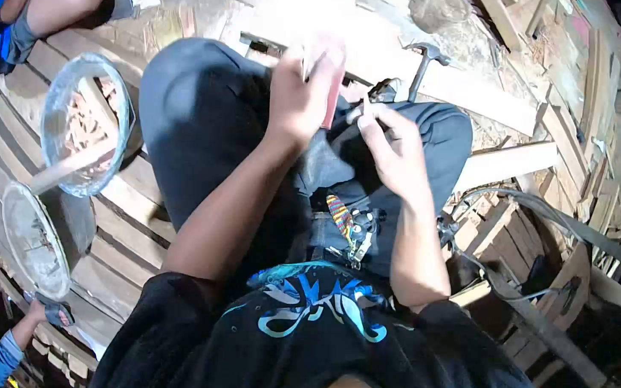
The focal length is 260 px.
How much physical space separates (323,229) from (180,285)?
0.235 metres

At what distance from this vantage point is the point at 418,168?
28.3 cm

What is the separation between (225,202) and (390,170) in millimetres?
187

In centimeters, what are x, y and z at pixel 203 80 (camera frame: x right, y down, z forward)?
(-11.5, -12.1, 24.3)

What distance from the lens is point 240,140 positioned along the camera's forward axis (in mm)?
276

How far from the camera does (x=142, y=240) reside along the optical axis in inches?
22.56

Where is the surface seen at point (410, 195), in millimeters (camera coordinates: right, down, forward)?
(116, 1, 290)

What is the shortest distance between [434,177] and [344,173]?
0.537ft

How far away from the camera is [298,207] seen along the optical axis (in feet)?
1.387

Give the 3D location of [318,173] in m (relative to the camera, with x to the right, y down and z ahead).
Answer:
(0.014, -0.036, 0.466)

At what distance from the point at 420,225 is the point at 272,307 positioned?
0.670ft

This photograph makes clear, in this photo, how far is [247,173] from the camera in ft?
0.910

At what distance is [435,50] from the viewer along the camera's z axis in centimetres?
55.2

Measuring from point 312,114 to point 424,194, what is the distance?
16.6 centimetres

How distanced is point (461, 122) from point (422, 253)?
0.869 feet

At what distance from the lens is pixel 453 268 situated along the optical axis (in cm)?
74.3

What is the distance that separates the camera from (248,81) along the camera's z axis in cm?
25.0

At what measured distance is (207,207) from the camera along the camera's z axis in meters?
0.290
